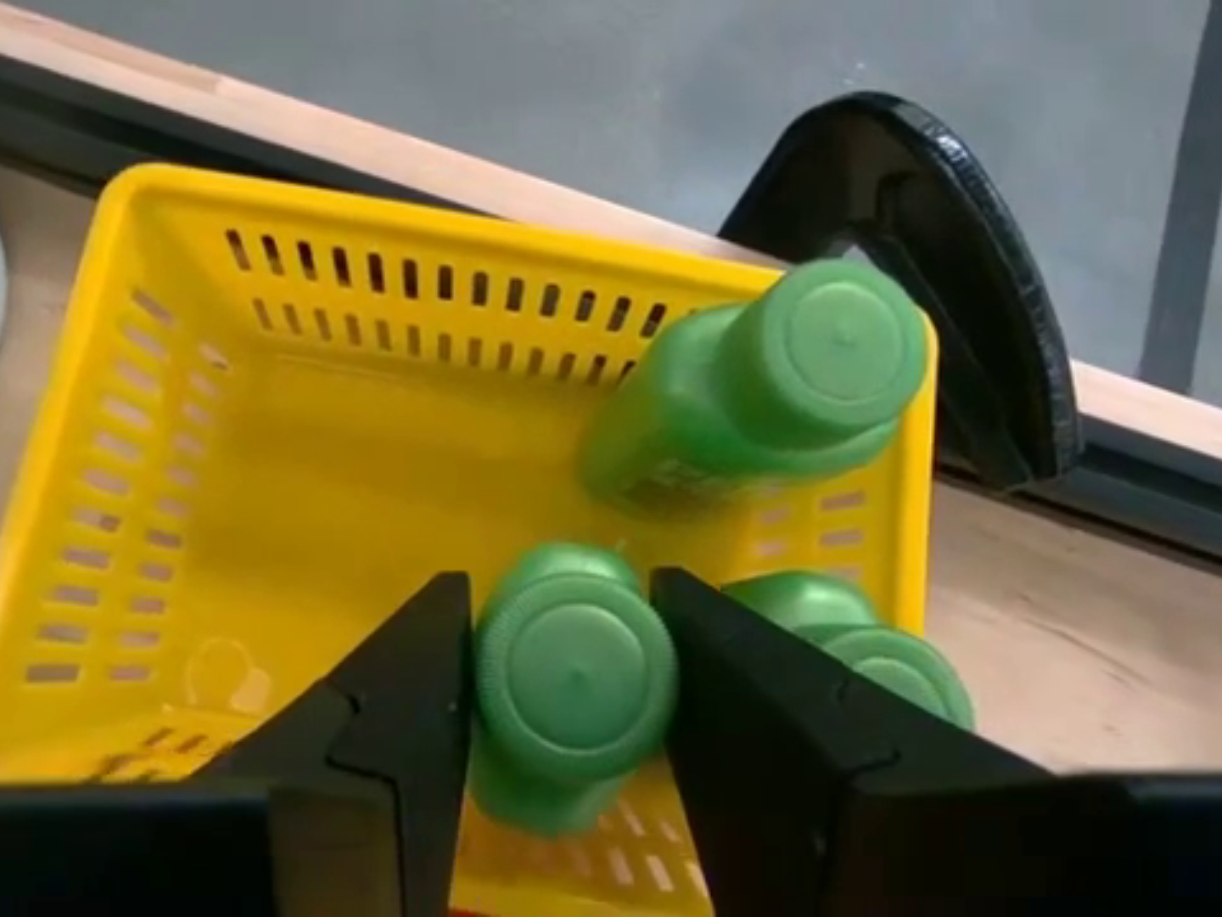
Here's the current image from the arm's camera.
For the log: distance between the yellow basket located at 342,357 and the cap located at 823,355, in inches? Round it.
5 inches
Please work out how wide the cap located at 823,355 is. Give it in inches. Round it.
1 inch
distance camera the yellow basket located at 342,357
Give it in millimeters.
198 millimeters
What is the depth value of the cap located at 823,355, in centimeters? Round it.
10 centimeters
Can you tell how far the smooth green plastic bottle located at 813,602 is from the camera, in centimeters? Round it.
11 centimeters
